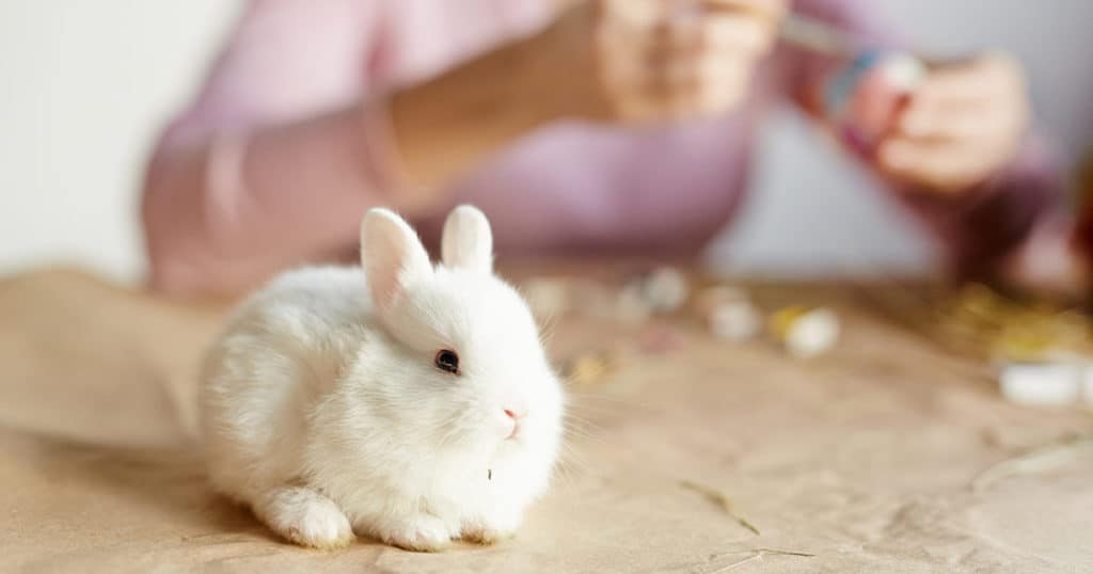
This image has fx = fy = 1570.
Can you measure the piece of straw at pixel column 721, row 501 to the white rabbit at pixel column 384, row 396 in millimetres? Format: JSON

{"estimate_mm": 174}

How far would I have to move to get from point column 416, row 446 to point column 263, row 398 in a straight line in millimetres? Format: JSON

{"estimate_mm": 70}

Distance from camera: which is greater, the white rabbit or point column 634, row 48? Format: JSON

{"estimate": "point column 634, row 48"}

